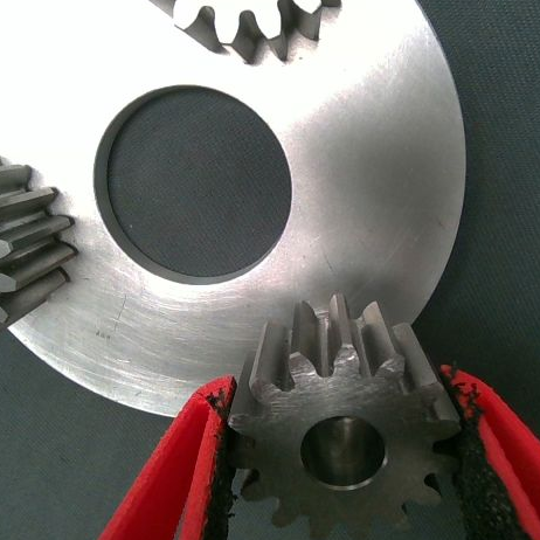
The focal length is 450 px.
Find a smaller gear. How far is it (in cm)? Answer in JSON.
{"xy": [345, 447], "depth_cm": 8.4}
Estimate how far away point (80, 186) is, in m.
0.113
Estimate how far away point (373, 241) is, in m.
0.117
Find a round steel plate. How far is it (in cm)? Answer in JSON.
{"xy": [383, 165], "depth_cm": 11.1}
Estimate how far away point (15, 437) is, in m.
0.146
